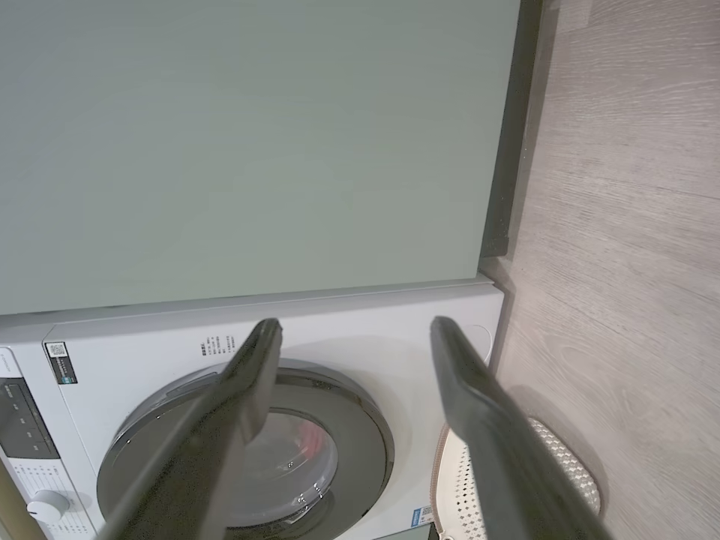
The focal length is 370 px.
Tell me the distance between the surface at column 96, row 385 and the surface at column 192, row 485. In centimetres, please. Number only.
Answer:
59.1
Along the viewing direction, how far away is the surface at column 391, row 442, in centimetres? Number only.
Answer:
66.4
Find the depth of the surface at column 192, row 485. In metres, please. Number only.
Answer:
0.059
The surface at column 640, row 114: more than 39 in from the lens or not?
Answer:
No
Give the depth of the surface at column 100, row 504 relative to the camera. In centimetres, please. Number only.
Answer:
53.3
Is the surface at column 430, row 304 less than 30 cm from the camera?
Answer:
No
